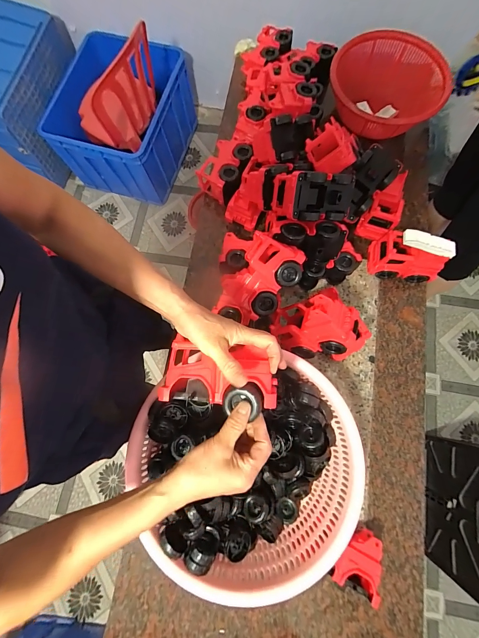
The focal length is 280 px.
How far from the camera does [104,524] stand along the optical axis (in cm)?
29.0

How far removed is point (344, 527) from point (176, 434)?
0.31 m

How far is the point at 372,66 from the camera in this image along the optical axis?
31.94 inches

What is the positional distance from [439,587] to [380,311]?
1.15 meters

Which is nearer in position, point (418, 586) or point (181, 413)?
point (181, 413)

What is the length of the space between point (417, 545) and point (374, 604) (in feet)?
0.51

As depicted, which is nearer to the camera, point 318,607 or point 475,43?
point 318,607

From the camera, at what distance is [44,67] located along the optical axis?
1.17 m

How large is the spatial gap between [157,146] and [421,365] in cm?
131.6

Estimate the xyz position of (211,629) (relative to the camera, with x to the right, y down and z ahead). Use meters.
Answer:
(-0.052, 0.572, 0.521)

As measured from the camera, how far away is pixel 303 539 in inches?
19.38

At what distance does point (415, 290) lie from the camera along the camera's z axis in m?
0.69

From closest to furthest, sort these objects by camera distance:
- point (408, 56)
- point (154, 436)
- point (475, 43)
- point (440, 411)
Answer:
point (154, 436) → point (408, 56) → point (475, 43) → point (440, 411)

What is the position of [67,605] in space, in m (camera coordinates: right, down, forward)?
(-0.631, 1.052, 1.039)

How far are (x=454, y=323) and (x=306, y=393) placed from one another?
120.4cm

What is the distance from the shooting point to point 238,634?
1.702ft

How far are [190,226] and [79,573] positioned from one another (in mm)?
1328

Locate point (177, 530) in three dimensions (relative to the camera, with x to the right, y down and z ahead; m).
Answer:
(-0.102, 0.350, 0.468)

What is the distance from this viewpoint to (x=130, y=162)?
1.16m

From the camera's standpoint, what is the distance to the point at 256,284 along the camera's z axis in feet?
1.71

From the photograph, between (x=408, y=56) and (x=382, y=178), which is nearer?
(x=382, y=178)

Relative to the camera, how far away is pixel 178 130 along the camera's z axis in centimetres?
140.4

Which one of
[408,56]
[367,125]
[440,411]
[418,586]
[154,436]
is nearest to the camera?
[154,436]
